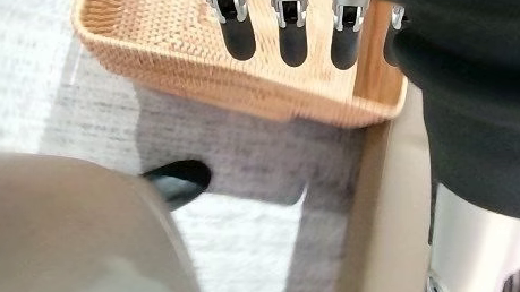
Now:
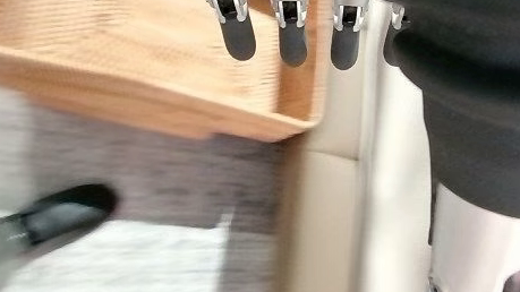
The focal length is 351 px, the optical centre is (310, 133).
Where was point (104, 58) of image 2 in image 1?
[202, 46]
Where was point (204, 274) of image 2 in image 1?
[280, 247]
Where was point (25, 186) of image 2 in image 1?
[136, 159]
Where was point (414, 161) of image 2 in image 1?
hidden
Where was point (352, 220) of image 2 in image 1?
hidden
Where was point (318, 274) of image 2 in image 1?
[395, 265]
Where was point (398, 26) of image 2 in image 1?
on the gripper
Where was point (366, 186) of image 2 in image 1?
hidden
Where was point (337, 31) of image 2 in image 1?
on the gripper
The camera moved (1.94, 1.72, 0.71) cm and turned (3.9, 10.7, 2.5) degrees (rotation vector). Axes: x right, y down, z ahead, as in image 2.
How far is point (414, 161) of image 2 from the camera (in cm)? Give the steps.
Match in image 1: hidden, so can't triangulate
Depth by eye: about 41.4 cm
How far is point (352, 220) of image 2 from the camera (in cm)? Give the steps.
Match in image 1: hidden, so can't triangulate
Depth by eye: about 42.5 cm
